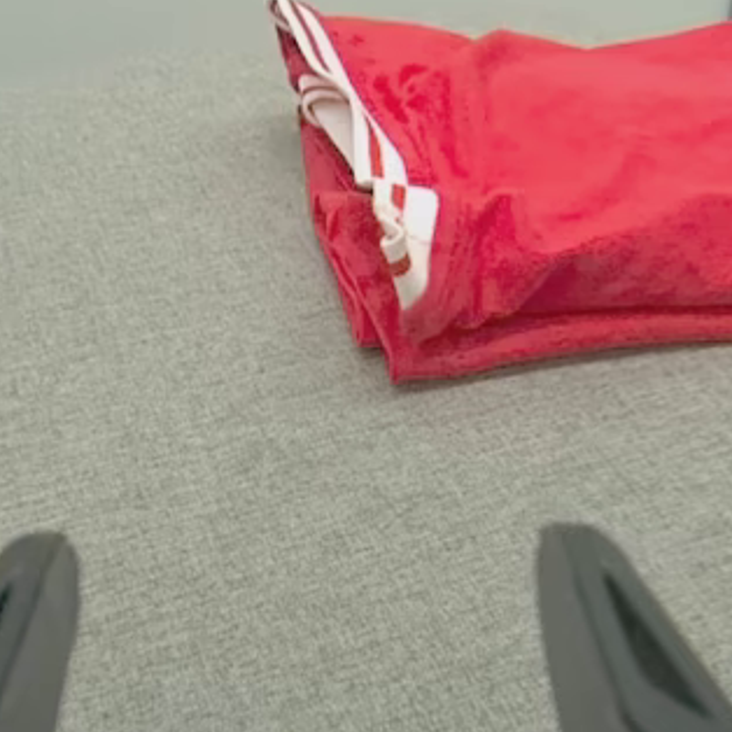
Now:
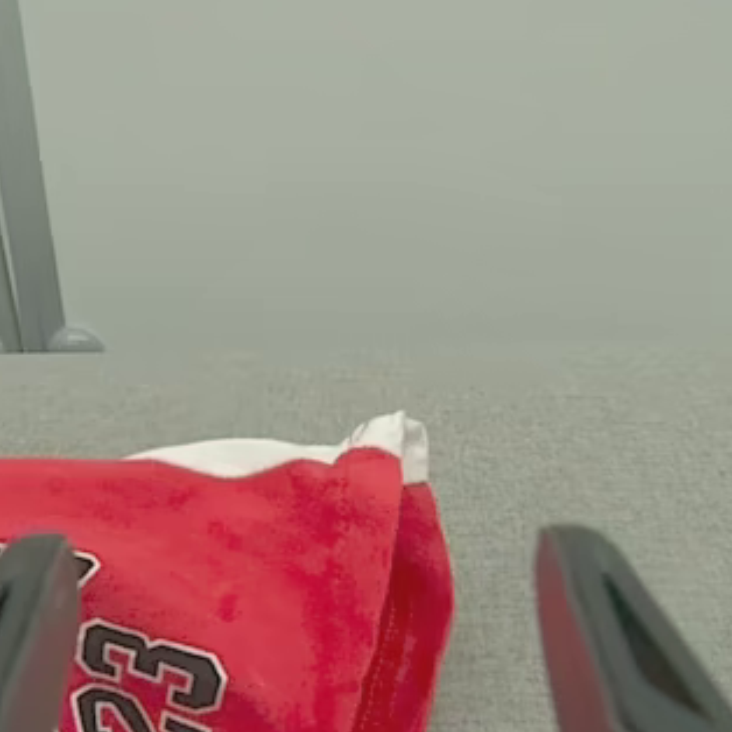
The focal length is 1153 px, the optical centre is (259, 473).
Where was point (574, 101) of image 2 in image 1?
out of view
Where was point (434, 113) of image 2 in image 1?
out of view
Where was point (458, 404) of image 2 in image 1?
out of view
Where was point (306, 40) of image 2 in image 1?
out of view
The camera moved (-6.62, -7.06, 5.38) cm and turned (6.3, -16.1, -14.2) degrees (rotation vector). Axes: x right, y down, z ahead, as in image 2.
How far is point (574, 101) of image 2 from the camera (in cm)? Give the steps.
Same point in image 1: out of view, so can't triangulate
Depth ≈ 72.6 cm
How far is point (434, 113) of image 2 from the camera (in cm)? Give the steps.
Same point in image 1: out of view, so can't triangulate
Depth ≈ 73.3 cm
